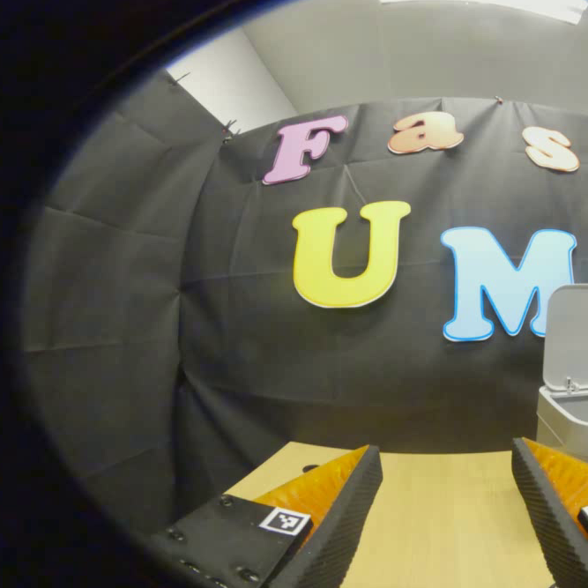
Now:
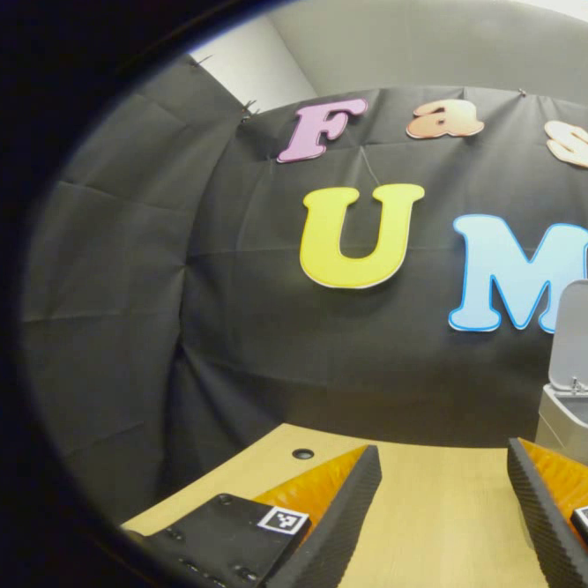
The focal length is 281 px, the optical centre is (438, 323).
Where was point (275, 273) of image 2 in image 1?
[270, 296]
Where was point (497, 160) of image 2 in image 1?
[479, 171]
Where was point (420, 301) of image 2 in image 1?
[414, 315]
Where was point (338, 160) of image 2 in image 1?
[324, 179]
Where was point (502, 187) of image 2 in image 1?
[486, 197]
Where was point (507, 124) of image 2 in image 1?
[486, 133]
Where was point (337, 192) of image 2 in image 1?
[325, 213]
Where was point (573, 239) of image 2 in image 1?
[558, 244]
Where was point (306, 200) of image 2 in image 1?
[295, 222]
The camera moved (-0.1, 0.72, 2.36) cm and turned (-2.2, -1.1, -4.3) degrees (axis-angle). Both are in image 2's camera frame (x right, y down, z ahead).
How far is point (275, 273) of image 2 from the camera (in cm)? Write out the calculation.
Same point in image 1: (270, 296)
Lens distortion: too large to triangulate
Depth by eye ≈ 71.7 cm
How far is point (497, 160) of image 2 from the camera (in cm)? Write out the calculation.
Same point in image 1: (479, 171)
Lens distortion: too large to triangulate
Depth by eye ≈ 71.2 cm
